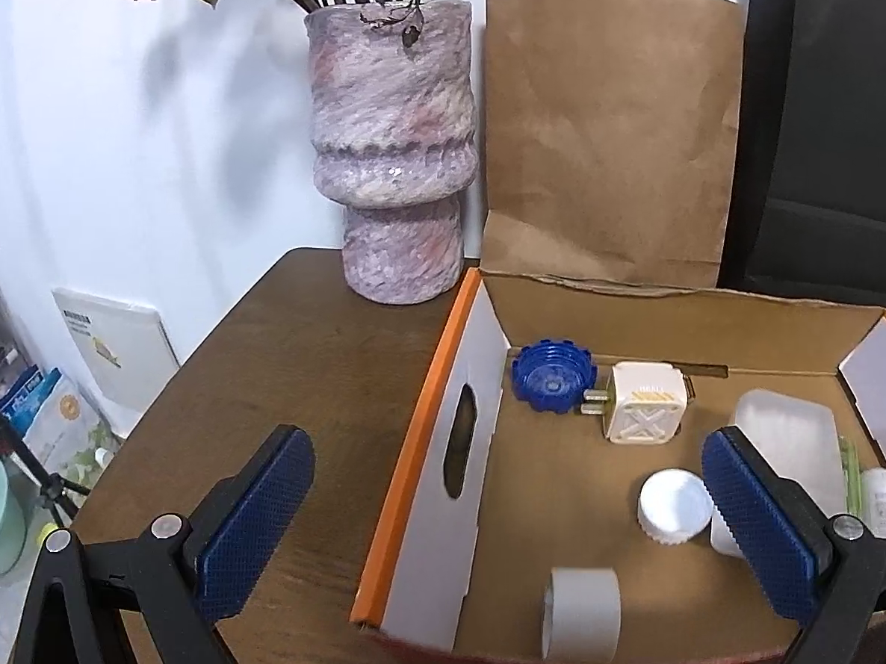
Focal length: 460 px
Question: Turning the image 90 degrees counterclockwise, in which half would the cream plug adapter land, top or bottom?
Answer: top

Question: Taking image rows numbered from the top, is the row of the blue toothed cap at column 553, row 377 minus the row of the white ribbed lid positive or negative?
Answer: negative

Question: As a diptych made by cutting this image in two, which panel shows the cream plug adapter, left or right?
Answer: right

